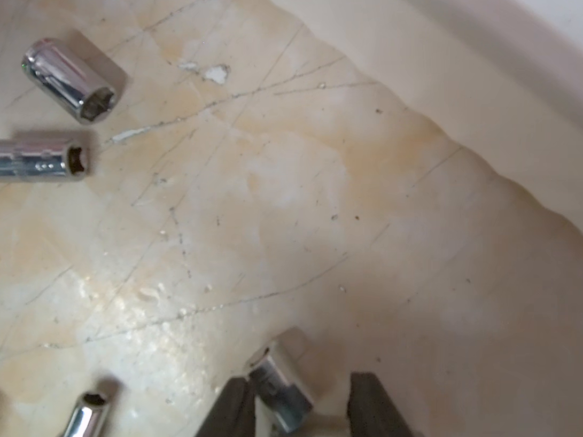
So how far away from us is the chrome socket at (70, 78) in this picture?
10.1 centimeters
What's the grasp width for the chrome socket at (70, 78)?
1.3 centimeters
